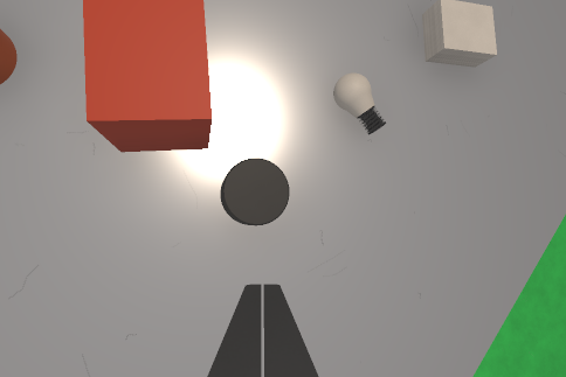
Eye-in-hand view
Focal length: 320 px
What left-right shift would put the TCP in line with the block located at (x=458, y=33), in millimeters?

169 millimeters right

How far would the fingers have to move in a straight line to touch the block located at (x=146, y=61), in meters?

about 0.129 meters

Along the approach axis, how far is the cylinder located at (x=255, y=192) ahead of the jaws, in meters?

about 0.113 meters

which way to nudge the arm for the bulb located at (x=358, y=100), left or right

right

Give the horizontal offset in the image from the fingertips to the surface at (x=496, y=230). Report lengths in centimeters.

20.9 centimeters right

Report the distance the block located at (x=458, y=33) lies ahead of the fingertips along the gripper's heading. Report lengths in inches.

about 7.8 inches

